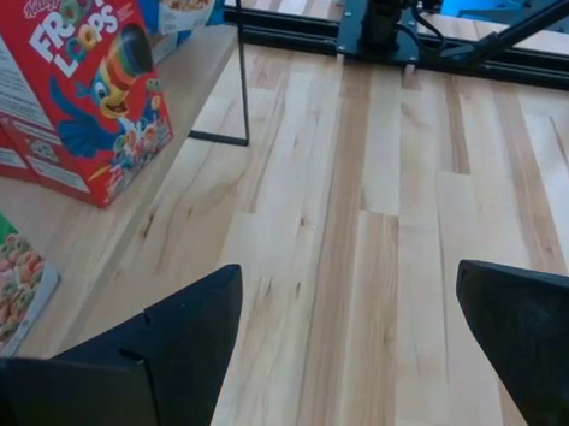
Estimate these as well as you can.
- Is the red box near (x=51, y=48) within a radius of 4 in around the gripper fingertips? (Y/N)
- N
